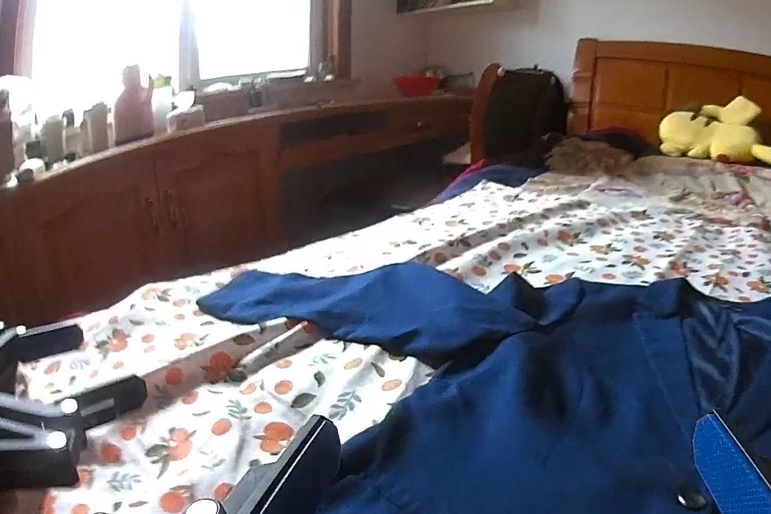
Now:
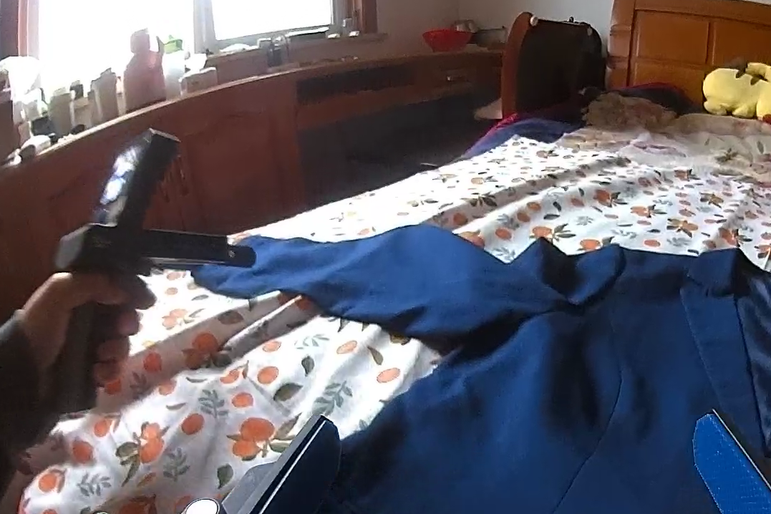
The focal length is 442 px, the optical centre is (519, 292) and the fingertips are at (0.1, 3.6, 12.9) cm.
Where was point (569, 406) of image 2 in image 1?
[543, 403]
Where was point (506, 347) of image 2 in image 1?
[488, 360]
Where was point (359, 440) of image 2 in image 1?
[372, 434]
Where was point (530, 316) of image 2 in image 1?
[507, 335]
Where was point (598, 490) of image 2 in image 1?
[570, 462]
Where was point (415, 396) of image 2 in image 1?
[417, 399]
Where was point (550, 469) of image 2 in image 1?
[530, 449]
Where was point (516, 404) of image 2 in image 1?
[500, 403]
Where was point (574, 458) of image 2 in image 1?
[549, 441]
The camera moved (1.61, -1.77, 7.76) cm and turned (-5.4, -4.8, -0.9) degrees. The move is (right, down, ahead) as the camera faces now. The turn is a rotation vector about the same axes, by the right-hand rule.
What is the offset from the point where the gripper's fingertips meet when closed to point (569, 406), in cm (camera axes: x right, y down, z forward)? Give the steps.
Match in image 1: (543, 403)
Lens distortion: small
With the camera's turn undone = (543, 403) rotated by (5.4, 4.8, 0.9) degrees = (578, 361)
Disparity in y = 361 - 406 = -45 px
Pixels from centre = 361 - 292 = 69 px
Depth = (focal length * move down - pixels from centre * move ahead) / disparity = (442 * (-1.77) - 69 * 7.76) / (-45) = (-782.34 - 535.44) / (-45) = -1317.78 / (-45) = 29.3 cm
Right of the camera: about 3.4 cm
Down from the camera: about 7.7 cm
From the fingertips = (right, down, depth) - fingertips = (3.4, 7.7, 29.3) - (0.1, 3.6, 12.9) = (3.3, 4.1, 16.4) cm
Between the fingers? no
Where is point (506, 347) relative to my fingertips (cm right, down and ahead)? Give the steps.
Match in image 1: (488, 360)
Lens distortion: small
With the camera's turn undone = (488, 360) rotated by (5.4, 4.8, 0.9) degrees = (525, 318)
Disparity in y = 318 - 347 = -29 px
Pixels from centre = 318 - 292 = 26 px
Depth = (focal length * move down - pixels from centre * move ahead) / disparity = (442 * (-1.77) - 26 * 7.76) / (-29) = (-782.34 - 201.76) / (-29) = -984.1 / (-29) = 33.9 cm
Right of the camera = (x - centre x) * depth / focal length = (506 - 519) * 33.9 / 442 = -1.0 cm
Down from the camera = (y - centre y) * depth / focal length = (347 - 292) * 33.9 / 442 = 4.2 cm
From the fingertips = (right, down, depth) - fingertips = (-1.0, 4.2, 33.9) - (0.1, 3.6, 12.9) = (-1.1, 0.6, 21.0) cm
Between the fingers? no
